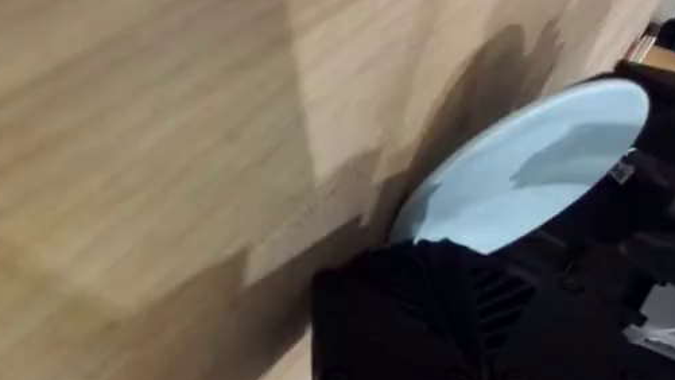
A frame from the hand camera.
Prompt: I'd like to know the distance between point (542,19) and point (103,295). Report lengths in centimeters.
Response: approx. 21.7 centimeters

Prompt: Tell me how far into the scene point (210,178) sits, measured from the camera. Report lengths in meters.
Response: approx. 0.084 meters

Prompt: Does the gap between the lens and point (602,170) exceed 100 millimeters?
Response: yes

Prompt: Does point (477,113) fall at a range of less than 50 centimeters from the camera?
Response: yes

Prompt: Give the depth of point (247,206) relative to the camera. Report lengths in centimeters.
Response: approx. 9.8 centimeters

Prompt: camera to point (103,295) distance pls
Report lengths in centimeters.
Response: approx. 7.5 centimeters

